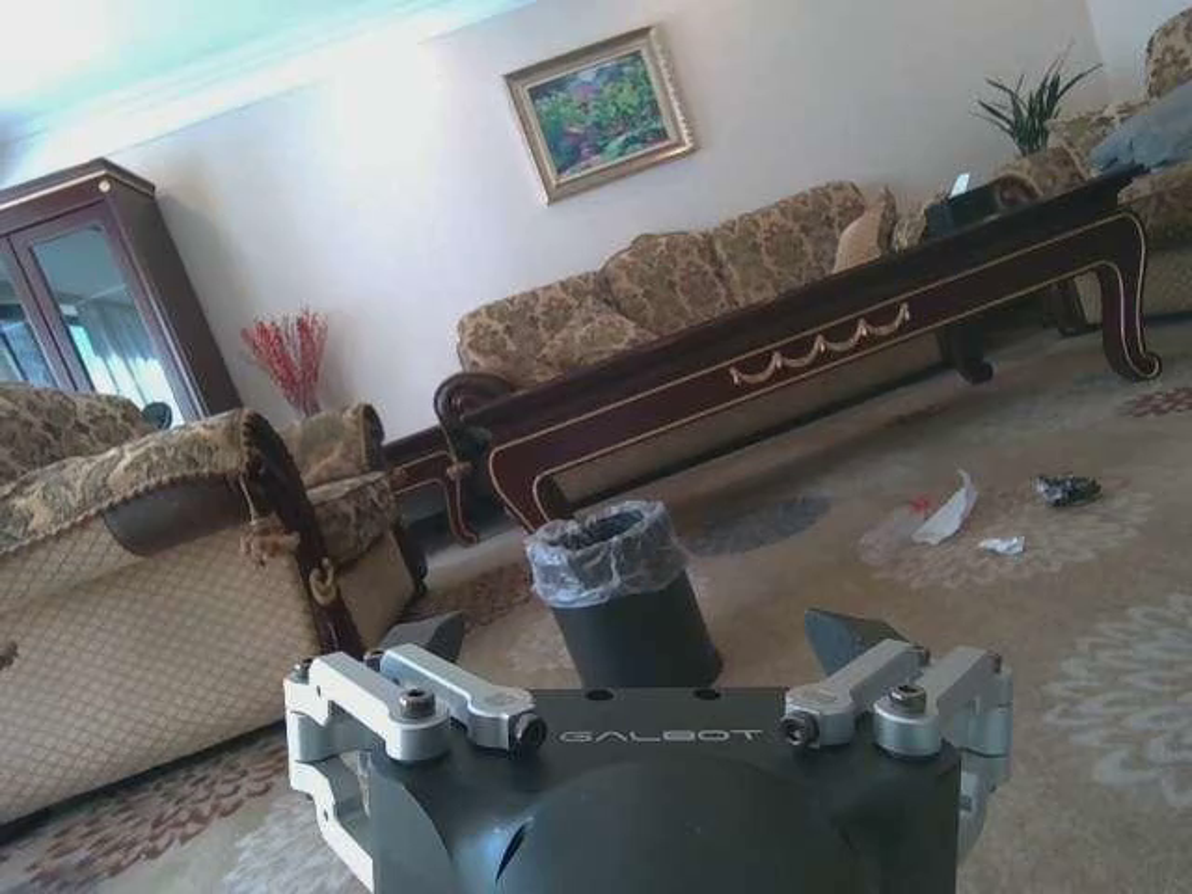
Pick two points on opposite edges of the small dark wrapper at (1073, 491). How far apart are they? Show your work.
True size ≈ 9.7 cm
Opposite edges: (1038, 491), (1099, 491)
Size in pixels = 1099 − 1038 = 61 px
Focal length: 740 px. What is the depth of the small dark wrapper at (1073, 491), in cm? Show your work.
Depth = focal length × true size / size in pixels = 740 × 9.7 / 61 = 117.7 cm
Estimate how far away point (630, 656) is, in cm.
106.0
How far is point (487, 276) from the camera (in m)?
3.723
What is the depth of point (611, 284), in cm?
351.1
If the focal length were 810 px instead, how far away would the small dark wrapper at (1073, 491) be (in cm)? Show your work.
Depth = focal length × true size / size in pixels = 810 × 9.7 / 61 = 128.8 cm
